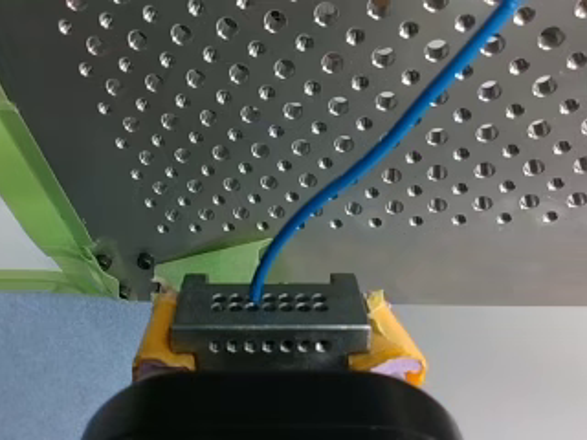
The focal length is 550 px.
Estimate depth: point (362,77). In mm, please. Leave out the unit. 238
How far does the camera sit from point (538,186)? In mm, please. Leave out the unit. 262
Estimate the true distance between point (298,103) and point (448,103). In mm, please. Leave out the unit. 64
